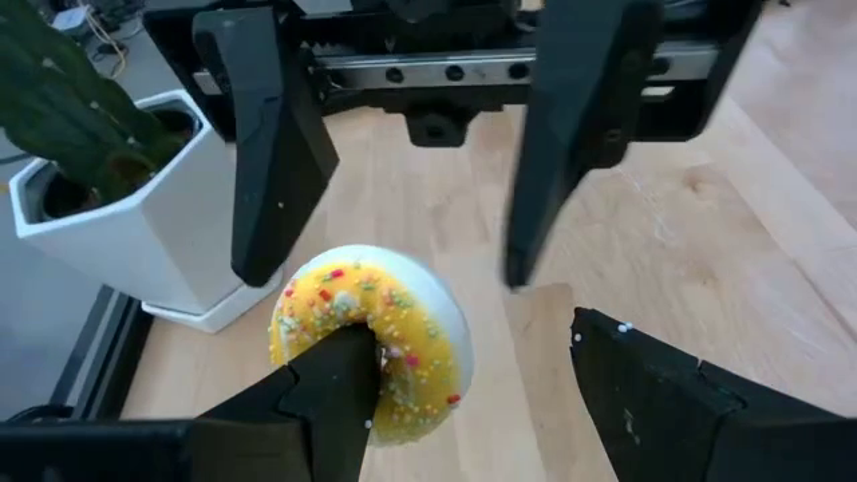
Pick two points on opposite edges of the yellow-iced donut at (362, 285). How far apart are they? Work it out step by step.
Actual size ~ 4.9 cm
Opposite edges: (297, 273), (459, 403)
Size in pixels = sqrt((459 - 297)**2 + (403 - 273)**2) = 208 px
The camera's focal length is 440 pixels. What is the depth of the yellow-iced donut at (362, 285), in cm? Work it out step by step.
Distance = focal length * actual size / size in pixels = 440 * 4.9 / 208 = 10.4 cm
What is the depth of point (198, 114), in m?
0.296
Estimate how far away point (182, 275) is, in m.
0.299
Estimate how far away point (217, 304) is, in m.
0.337
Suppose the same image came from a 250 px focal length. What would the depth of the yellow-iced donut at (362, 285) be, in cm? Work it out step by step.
Distance = focal length * actual size / size in pixels = 250 * 4.9 / 208 = 5.9 cm
